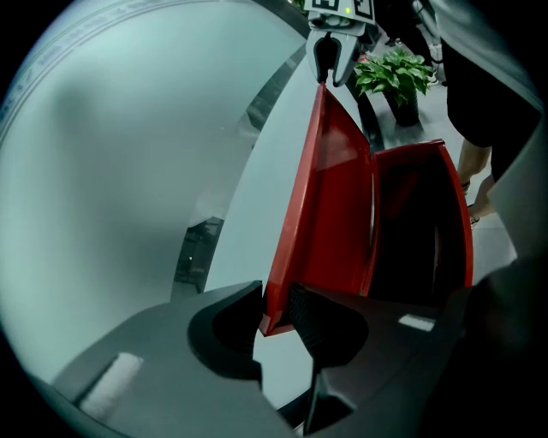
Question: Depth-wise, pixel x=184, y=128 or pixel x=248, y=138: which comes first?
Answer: Pixel x=184, y=128.

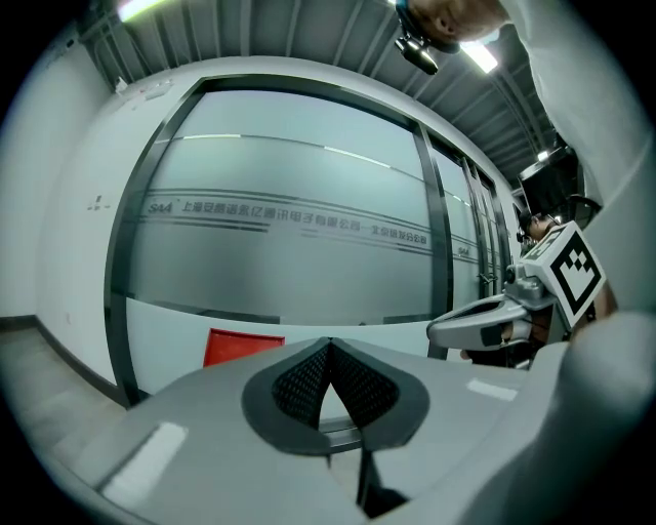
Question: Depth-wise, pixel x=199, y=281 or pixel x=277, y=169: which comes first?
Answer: Pixel x=199, y=281.

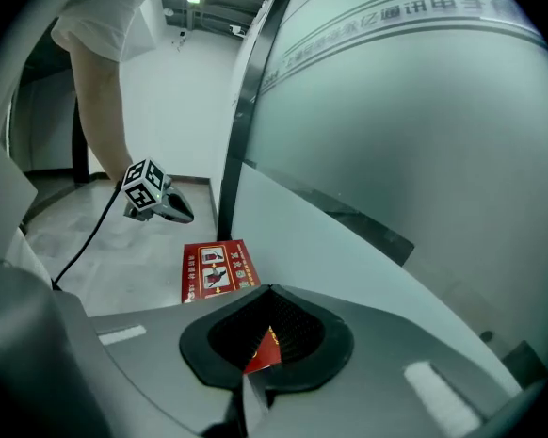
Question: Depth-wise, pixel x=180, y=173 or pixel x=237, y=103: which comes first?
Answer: Pixel x=237, y=103.

